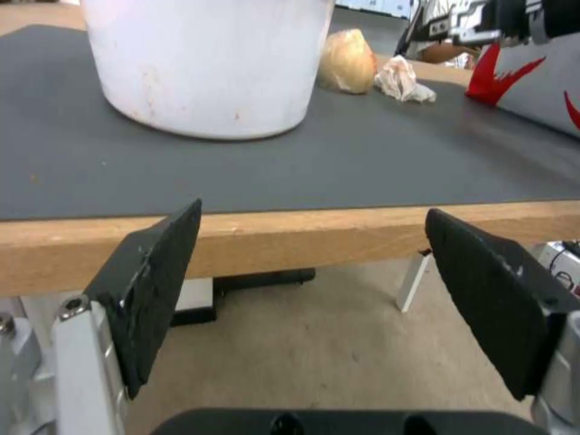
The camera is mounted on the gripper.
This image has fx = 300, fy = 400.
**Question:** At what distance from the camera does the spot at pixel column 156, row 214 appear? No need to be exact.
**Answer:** About 16cm

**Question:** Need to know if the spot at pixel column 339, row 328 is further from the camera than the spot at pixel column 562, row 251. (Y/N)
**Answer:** N

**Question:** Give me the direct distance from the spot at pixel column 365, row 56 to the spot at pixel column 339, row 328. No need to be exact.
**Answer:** About 90cm

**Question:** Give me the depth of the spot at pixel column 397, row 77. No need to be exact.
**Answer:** About 44cm

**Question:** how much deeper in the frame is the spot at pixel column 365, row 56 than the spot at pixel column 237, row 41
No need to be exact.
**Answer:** About 20cm

